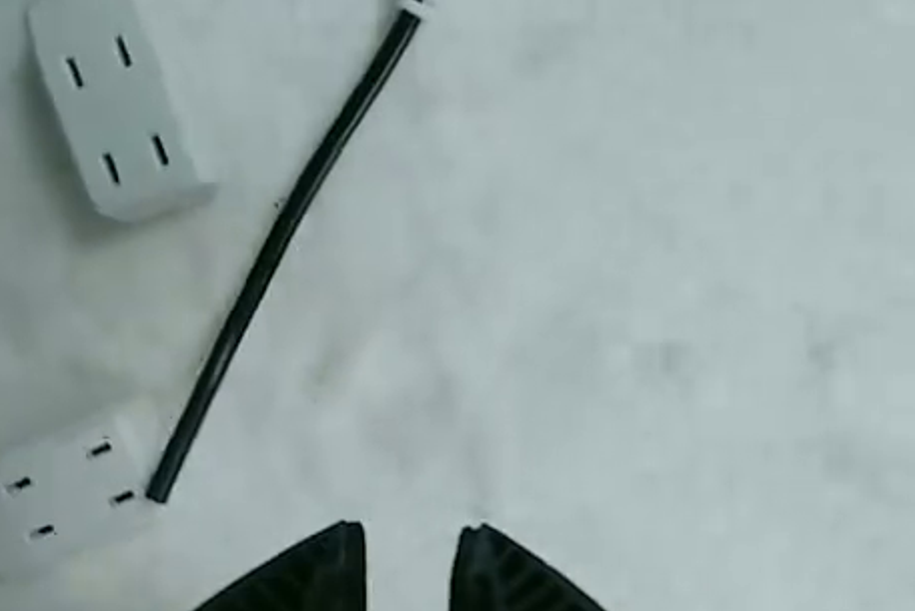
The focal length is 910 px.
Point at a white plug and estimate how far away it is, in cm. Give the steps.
Pixel: (123, 123)
Edges: (55, 106), (163, 68)
Span in the image = √((163 − 55)² + (106 − 68)²) = 114 px
Physical span ≈ 2.7 cm
Depth = focal length × physical span ÷ span in the image = 910 × 2.7 ÷ 114 = 21.6 cm
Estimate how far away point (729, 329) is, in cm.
21.7
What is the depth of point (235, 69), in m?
0.216
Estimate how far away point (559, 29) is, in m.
0.209
